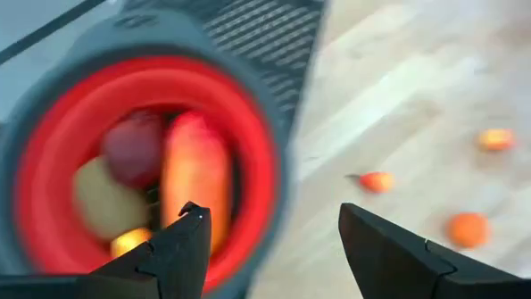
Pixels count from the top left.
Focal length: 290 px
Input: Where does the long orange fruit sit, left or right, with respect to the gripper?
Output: That's left.
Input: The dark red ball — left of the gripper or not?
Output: yes
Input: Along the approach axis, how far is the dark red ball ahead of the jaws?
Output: 9.0 centimeters forward.
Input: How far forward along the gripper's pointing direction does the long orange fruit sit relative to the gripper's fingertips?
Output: Around 9.7 centimeters forward.
